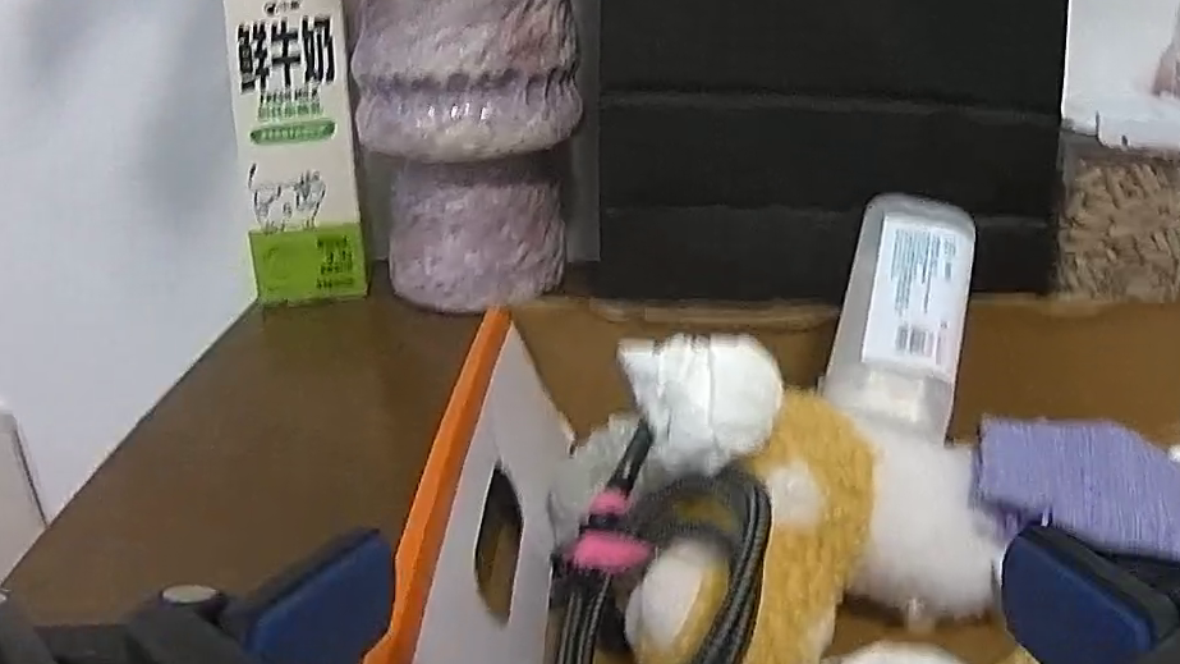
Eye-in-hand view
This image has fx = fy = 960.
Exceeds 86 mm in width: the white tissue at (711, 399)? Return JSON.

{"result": false}

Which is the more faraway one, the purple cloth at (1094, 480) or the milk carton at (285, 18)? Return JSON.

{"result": "milk carton"}

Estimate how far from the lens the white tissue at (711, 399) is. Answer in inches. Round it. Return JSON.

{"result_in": 10}

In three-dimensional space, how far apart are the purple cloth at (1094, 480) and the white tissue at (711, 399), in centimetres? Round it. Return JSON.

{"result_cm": 14}

